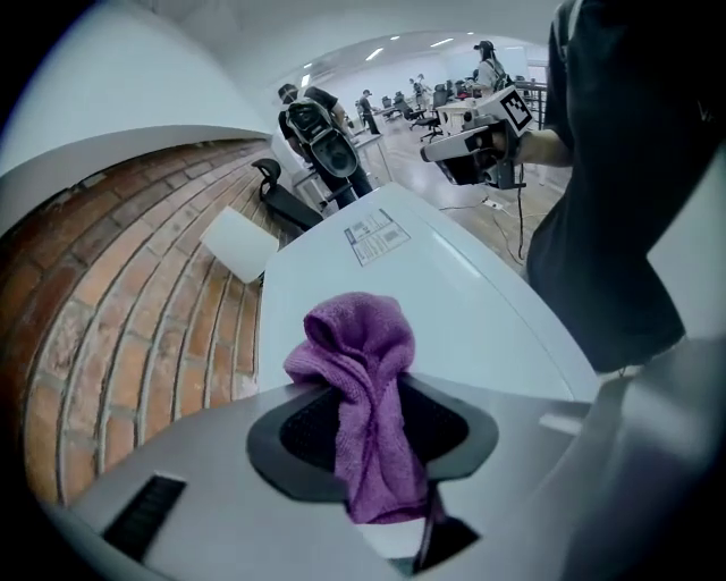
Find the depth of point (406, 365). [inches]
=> Point (406, 365) sits about 3.8 inches away.
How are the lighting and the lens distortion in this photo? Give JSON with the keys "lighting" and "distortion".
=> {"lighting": "bright indoor lighting", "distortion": "strong fisheye curve with dark corners"}
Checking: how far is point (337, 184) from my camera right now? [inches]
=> Approximately 62.3 inches.
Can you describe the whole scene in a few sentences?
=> A wide-angle view looks over a white surface in a large, bright indoor room, with a purple cloth in the foreground and a brick wall on the left. A person in dark clothes stands at the right beside a handheld device with a black and white square marker. Further back are several other people, some wearing backpacks, along with desks and office chairs.
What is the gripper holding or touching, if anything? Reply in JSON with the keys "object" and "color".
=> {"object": "cloth", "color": "purple"}
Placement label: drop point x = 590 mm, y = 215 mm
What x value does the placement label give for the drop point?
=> 590 mm
